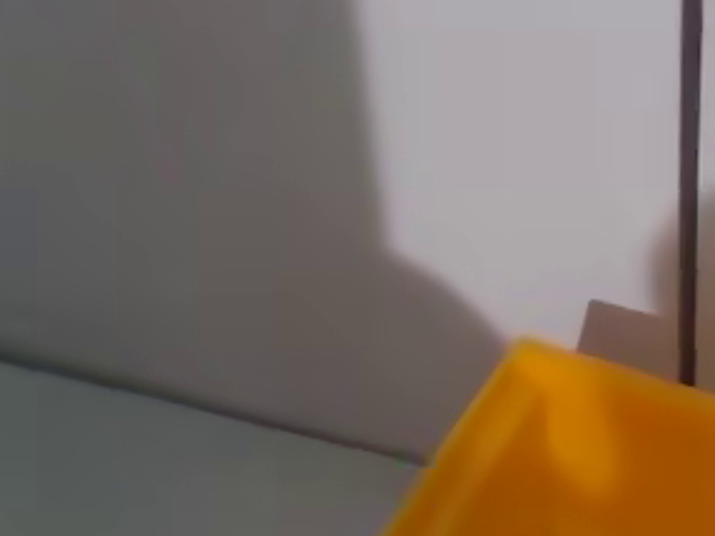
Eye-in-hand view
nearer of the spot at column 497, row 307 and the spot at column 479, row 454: the spot at column 479, row 454
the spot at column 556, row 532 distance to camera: 43.3 centimetres
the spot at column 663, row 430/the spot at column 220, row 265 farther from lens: the spot at column 220, row 265
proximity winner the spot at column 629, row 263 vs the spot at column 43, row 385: the spot at column 629, row 263
